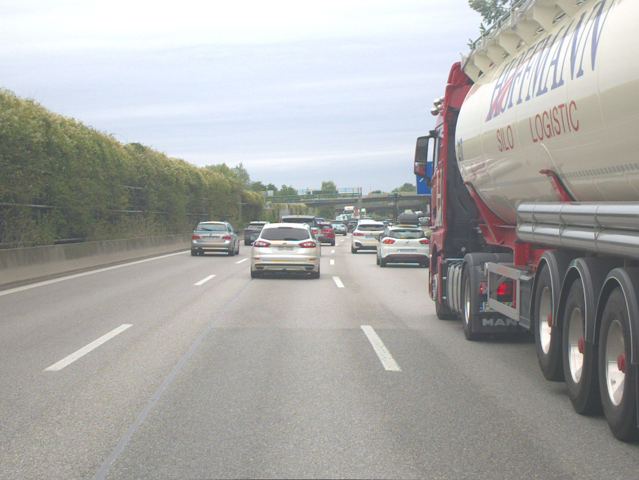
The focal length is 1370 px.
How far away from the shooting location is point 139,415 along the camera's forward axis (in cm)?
1062

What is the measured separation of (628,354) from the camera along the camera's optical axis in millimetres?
9296

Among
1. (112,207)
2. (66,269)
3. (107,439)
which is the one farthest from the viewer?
(112,207)

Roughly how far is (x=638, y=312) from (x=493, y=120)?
23.9ft

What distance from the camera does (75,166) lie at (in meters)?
41.1

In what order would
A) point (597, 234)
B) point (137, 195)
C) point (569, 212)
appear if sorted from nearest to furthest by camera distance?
point (597, 234) → point (569, 212) → point (137, 195)

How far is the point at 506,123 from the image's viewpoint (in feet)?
49.1

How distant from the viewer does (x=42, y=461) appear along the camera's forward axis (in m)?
8.59

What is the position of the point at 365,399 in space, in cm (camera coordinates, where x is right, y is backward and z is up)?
(39, -1177, -135)

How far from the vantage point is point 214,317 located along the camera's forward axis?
69.6 ft

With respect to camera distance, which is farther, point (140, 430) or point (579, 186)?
point (579, 186)

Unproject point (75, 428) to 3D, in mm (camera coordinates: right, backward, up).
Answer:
(-1787, -10009, -1370)

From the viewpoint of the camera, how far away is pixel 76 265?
38.0m

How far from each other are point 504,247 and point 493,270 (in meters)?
3.38

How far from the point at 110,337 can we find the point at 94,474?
30.2 ft

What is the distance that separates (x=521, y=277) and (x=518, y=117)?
229 centimetres

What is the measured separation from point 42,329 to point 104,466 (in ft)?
34.5

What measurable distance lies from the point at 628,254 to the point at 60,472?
4119 millimetres

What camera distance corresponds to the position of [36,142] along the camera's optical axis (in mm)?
34910

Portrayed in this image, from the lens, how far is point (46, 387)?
39.6 ft

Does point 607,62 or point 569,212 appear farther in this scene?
point 569,212

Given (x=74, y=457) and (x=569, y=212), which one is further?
(x=569, y=212)

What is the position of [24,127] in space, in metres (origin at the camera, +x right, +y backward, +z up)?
(-7.26, -33.54, 2.74)
